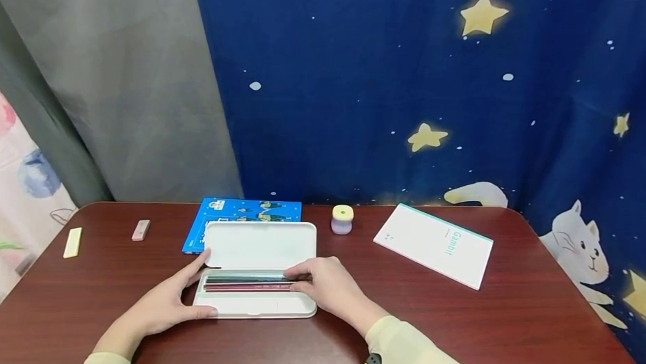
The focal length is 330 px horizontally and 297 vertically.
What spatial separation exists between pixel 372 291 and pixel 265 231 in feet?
0.746

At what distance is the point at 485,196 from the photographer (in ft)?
2.522

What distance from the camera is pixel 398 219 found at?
2.390 ft

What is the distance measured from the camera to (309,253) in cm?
60.8

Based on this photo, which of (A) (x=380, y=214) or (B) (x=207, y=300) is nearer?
(B) (x=207, y=300)

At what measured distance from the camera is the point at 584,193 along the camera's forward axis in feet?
2.007

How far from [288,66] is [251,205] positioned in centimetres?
35.5

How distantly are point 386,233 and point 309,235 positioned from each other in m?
0.179

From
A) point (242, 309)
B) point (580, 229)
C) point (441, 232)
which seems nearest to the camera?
point (242, 309)

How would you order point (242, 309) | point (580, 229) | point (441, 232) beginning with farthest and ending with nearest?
point (441, 232), point (580, 229), point (242, 309)

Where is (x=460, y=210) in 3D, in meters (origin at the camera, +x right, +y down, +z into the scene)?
(0.318, 0.073, 0.777)

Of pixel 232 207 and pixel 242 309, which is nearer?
pixel 242 309

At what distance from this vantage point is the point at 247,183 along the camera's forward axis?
0.706 meters

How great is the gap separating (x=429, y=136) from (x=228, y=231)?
0.430m

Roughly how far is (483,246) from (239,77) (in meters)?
0.592

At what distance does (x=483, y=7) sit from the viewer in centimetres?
48.2

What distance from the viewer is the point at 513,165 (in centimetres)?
70.4

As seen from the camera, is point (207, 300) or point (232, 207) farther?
point (232, 207)

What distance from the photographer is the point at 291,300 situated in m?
0.564

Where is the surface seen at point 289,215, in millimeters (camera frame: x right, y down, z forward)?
(-72, 80, 709)

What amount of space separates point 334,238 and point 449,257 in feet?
0.740

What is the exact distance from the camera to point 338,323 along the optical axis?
549mm

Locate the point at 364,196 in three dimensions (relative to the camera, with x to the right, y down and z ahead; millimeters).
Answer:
(93, 36, 745)
